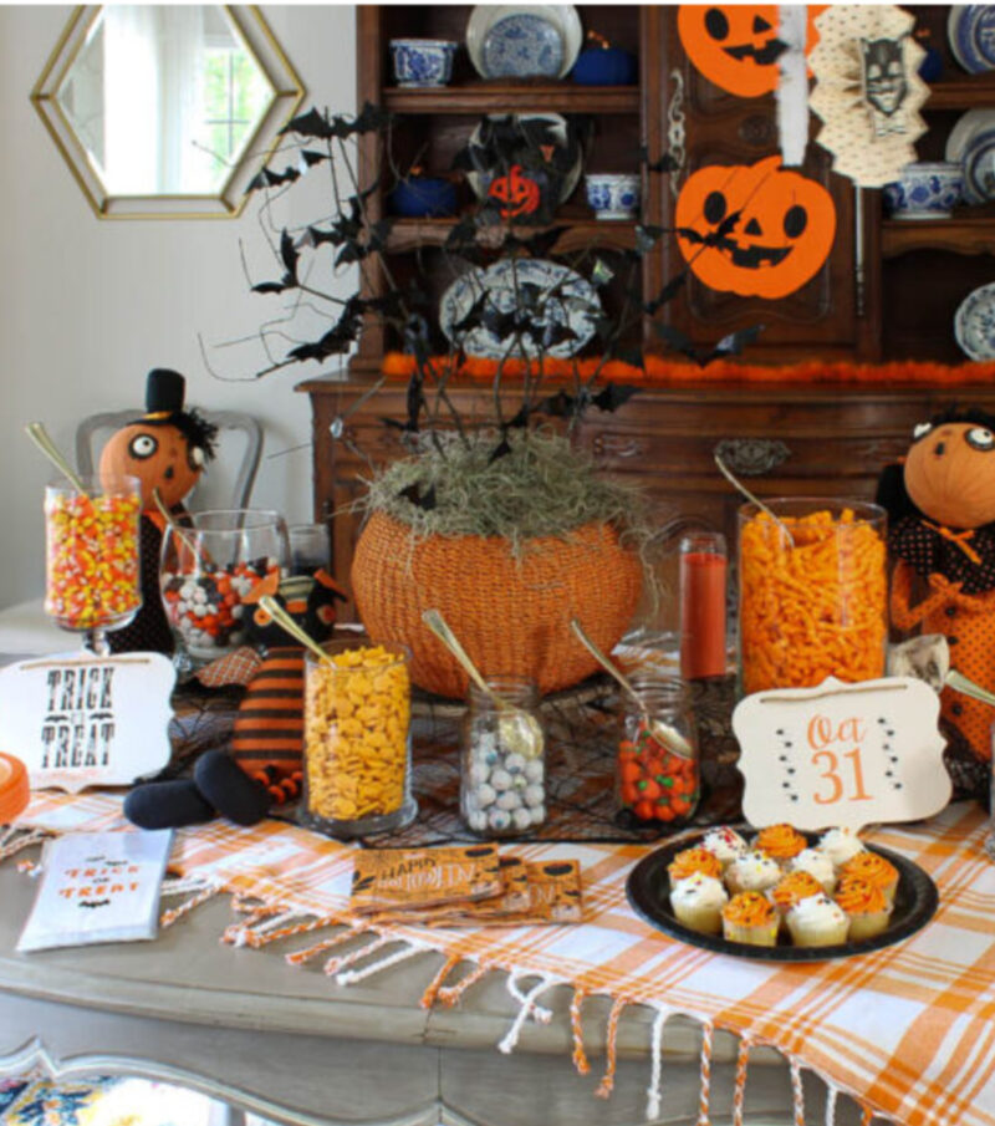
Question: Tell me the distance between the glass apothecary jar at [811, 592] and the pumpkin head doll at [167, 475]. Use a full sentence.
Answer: From the glass apothecary jar at [811, 592] to the pumpkin head doll at [167, 475] it is 88 cm.

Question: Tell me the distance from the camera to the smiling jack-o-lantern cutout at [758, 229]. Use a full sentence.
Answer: Relative to the camera, the smiling jack-o-lantern cutout at [758, 229] sits at a depth of 440 cm.

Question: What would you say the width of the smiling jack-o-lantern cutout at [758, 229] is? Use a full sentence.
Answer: In reality, the smiling jack-o-lantern cutout at [758, 229] is 30 cm wide.

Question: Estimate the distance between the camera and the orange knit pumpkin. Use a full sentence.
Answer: The camera depth at the orange knit pumpkin is 246 cm.

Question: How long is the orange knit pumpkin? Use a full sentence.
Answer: The object referred to as the orange knit pumpkin is roughly 30 cm long.

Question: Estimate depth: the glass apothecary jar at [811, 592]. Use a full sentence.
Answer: The glass apothecary jar at [811, 592] appears at a camera distance of 238 cm.

